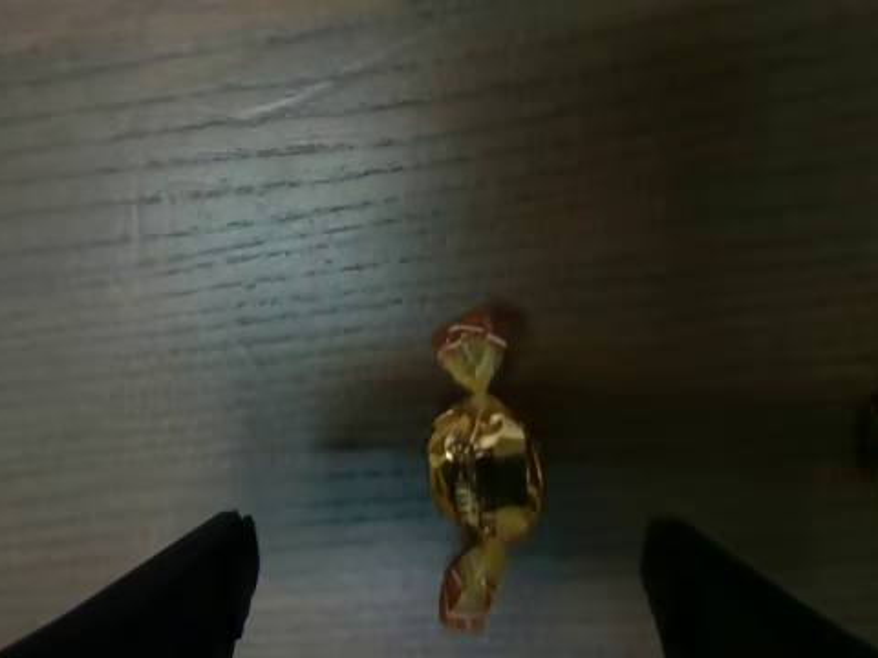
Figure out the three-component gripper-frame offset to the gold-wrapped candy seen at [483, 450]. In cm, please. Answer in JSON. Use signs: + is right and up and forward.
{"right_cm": 0.4, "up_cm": 0.8, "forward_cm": 0.7}
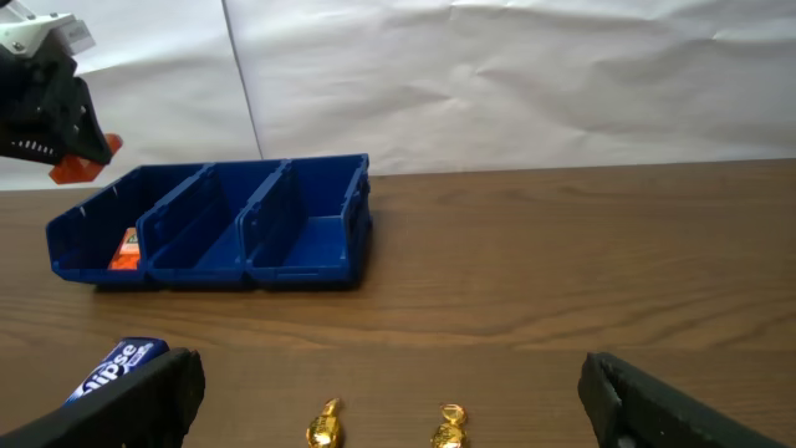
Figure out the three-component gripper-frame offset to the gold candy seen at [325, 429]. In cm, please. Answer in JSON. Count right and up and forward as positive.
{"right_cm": -4.6, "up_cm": -15.8, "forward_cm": 9.0}
